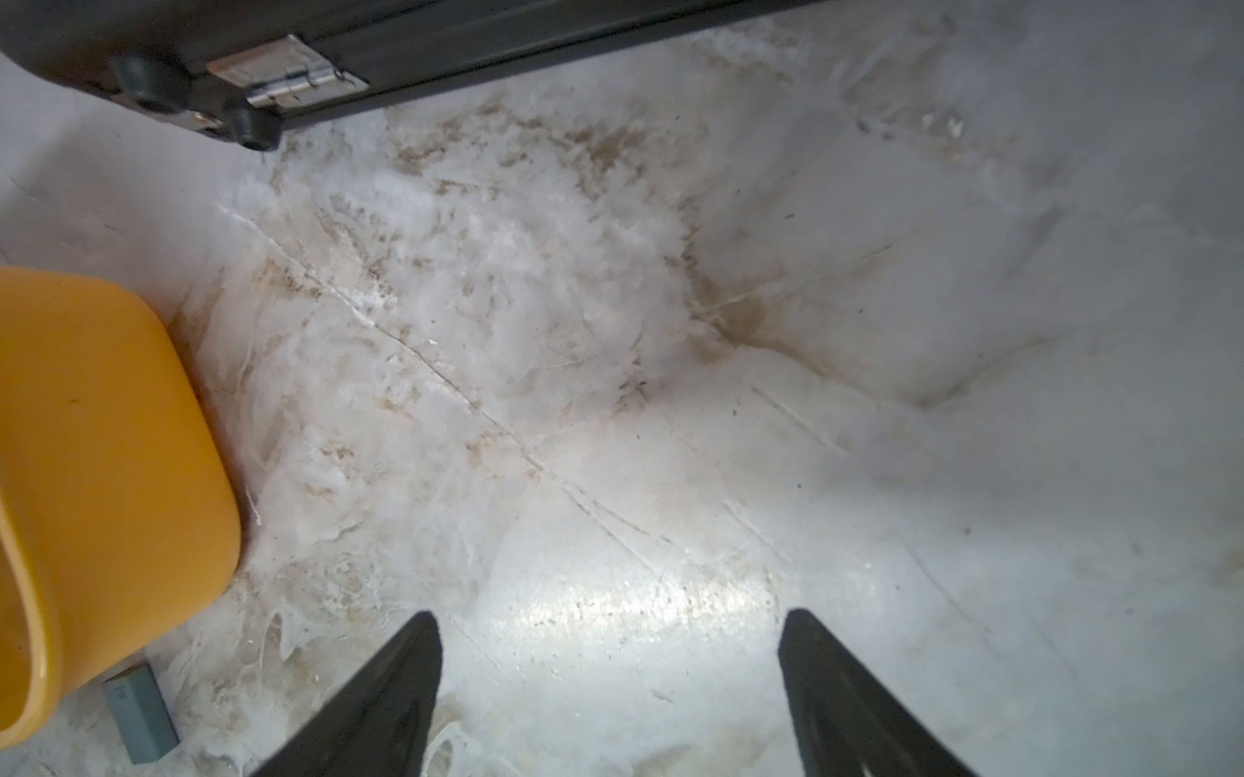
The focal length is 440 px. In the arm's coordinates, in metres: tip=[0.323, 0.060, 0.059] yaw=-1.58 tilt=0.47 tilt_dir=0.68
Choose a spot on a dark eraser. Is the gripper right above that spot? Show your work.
Dark eraser: at (140, 713)
Where the gripper would land: (660, 542)
Gap right in the image ~ -0.270 m
Gap up in the image ~ -0.122 m
Image right, in the arm's axes = (cos(yaw), sin(yaw)) = (cos(-1.58), sin(-1.58)) = (-0.009, -1.000)
Image up, in the arm's axes = (-sin(yaw), cos(yaw)) = (1.000, -0.009)
Move = gap right * image right + gap up * image up = -0.270 * (-0.009, -1.000) + (-0.122) * (1.000, -0.009) = (-0.120, 0.271) m
Target = tip + move = (0.323, 0.060) + (-0.120, 0.271) = (0.203, 0.331) m
Distance to move = sqrt((-0.120)**2 + 0.271**2) = 0.296 m
Lined up (within 0.02 m)? 0.296 >= 0.02, so no
